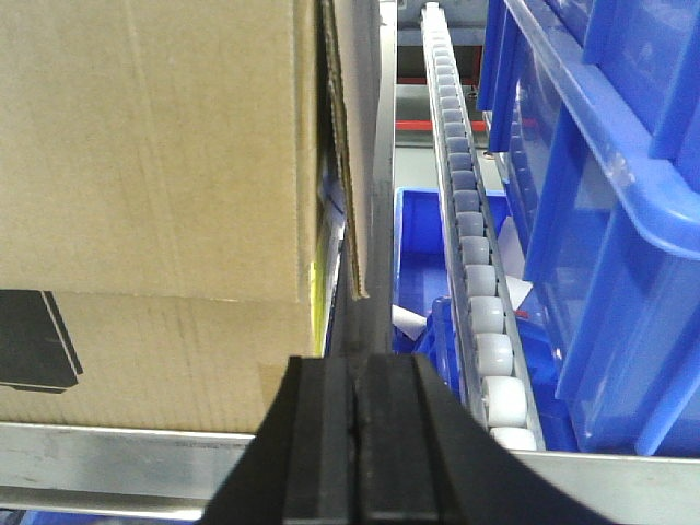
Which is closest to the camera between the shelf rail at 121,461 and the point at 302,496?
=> The point at 302,496 is nearer the lens.
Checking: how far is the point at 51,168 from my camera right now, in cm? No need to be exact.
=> That's 18cm.
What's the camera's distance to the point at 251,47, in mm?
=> It's about 160mm away.
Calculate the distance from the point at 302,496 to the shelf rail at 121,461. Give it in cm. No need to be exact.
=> Just about 28cm.
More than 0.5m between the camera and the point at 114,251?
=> No.
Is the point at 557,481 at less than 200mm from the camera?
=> No.
